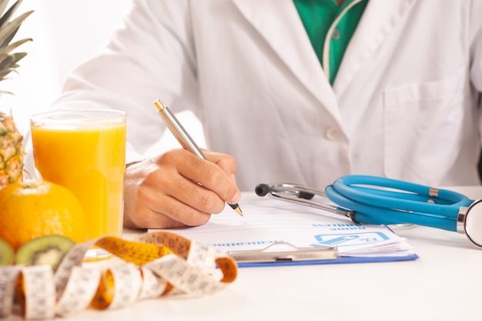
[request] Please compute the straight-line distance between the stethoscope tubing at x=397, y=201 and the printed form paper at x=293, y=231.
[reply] Approximately 9.5 cm.
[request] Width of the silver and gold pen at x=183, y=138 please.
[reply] 1.1 cm wide.
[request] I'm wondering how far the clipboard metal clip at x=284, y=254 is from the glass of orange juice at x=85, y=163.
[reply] About 17.8 cm apart.
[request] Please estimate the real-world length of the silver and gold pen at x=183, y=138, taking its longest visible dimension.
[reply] Around 13.1 cm long.
